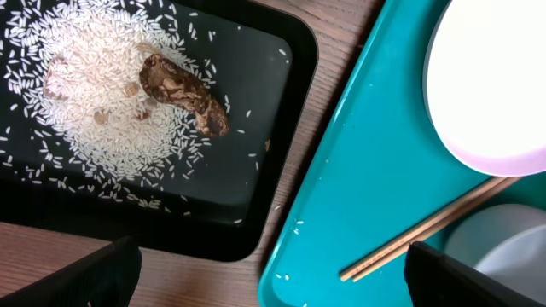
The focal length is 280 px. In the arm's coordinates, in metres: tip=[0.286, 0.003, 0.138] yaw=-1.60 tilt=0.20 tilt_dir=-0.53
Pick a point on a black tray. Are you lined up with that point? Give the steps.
Black tray: pixel (230, 193)
Where the gripper would land: (256, 147)
Gap right in the image ≈ -0.022 m
Gap up in the image ≈ -0.043 m
Image right, in the arm's axes = (cos(yaw), sin(yaw)) = (cos(-1.60), sin(-1.60)) = (-0.029, -1.000)
Image up, in the arm's axes = (-sin(yaw), cos(yaw)) = (1.000, -0.029)
Move = gap right × image right + gap up × image up = -0.022 × (-0.029, -1.000) + (-0.043) × (1.000, -0.029) = (-0.042, 0.023) m
New position = tip + move = (0.286, 0.003) + (-0.042, 0.023) = (0.244, 0.026) m
Distance to move = √((-0.042)² + 0.023²) = 0.048 m
Lined up (within 0.02 m)? 0.048 ≥ 0.02, so no
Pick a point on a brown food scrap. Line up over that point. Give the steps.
Brown food scrap: pixel (171, 84)
Where the gripper would land: (256, 147)
Gap right in the image ≈ -0.057 m
Gap up in the image ≈ 0.050 m
Image right, in the arm's axes = (cos(yaw), sin(yaw)) = (cos(-1.60), sin(-1.60)) = (-0.029, -1.000)
Image up, in the arm's axes = (-sin(yaw), cos(yaw)) = (1.000, -0.029)
Move = gap right × image right + gap up × image up = -0.057 × (-0.029, -1.000) + 0.050 × (1.000, -0.029) = (0.052, 0.056) m
New position = tip + move = (0.286, 0.003) + (0.052, 0.056) = (0.338, 0.059) m
Distance to move = √(0.052² + 0.056²) = 0.076 m
Lined up already (within 0.02 m)? 0.076 ≥ 0.02, so no
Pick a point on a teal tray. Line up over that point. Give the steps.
Teal tray: pixel (386, 176)
Where the gripper would land: (256, 147)
Gap right in the image ≈ 0.118 m
Gap up in the image ≈ -0.030 m
Image right, in the arm's axes = (cos(yaw), sin(yaw)) = (cos(-1.60), sin(-1.60)) = (-0.029, -1.000)
Image up, in the arm's axes = (-sin(yaw), cos(yaw)) = (1.000, -0.029)
Move = gap right × image right + gap up × image up = 0.118 × (-0.029, -1.000) + (-0.030) × (1.000, -0.029) = (-0.033, -0.117) m
New position = tip + move = (0.286, 0.003) + (-0.033, -0.117) = (0.253, -0.114) m
Distance to move = √((-0.033)² + (-0.117)²) = 0.122 m
Lined up already (within 0.02 m)? 0.122 ≥ 0.02, so no
